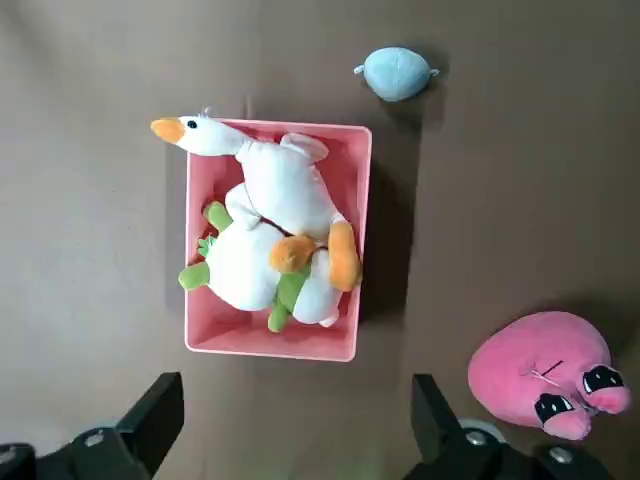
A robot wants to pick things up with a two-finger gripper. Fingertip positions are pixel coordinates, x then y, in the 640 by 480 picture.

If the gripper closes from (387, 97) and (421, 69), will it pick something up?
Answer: No

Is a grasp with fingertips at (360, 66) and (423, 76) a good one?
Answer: No

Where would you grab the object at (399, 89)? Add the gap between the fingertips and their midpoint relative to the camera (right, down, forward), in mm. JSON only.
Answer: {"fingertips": [[377, 47], [416, 98]], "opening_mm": 90, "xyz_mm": [107, -240, 548]}

